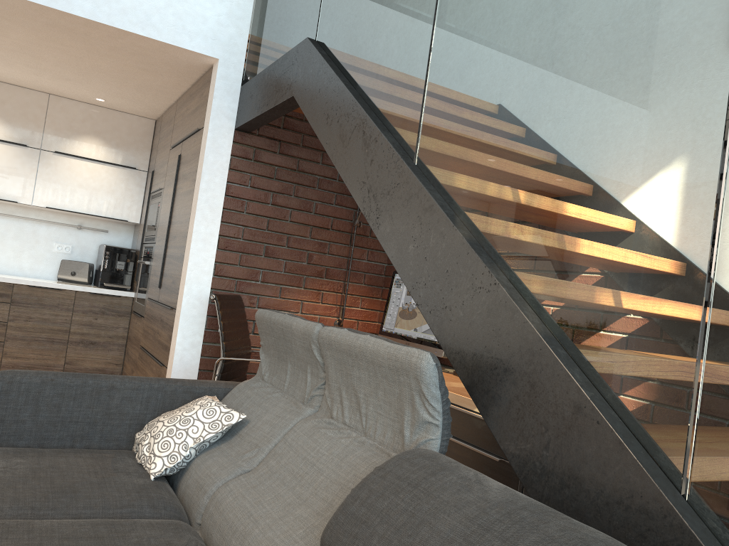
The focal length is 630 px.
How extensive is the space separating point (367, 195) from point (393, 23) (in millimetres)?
662

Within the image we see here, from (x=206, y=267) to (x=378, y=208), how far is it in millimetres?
1992

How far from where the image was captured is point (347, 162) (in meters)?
2.40

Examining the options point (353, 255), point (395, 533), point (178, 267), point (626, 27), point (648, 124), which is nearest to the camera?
point (395, 533)

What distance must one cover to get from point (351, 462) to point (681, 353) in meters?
0.88

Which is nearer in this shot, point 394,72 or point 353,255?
point 394,72

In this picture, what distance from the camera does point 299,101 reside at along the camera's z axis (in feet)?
9.71

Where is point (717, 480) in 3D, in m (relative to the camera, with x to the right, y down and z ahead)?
(0.59, 0.35, 1.06)

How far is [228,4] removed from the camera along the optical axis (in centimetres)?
385

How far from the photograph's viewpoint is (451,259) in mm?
1731

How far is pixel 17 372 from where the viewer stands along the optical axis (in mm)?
2261

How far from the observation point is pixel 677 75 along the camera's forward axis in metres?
1.24

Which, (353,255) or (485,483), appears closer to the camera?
(485,483)

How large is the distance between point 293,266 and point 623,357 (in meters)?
3.03

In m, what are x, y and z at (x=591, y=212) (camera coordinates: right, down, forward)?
(0.50, -0.13, 1.38)

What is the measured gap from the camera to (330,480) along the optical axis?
1.66 m

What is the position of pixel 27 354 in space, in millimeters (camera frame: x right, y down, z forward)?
(-2676, 647, 5013)

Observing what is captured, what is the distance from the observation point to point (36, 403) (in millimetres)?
2268

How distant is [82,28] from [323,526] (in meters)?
3.31

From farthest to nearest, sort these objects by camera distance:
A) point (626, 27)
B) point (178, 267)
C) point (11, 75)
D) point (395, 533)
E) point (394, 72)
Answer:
point (11, 75) → point (178, 267) → point (394, 72) → point (626, 27) → point (395, 533)

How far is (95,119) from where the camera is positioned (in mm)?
5430

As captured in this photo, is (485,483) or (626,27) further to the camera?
(626,27)

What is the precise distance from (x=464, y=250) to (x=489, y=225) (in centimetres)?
9
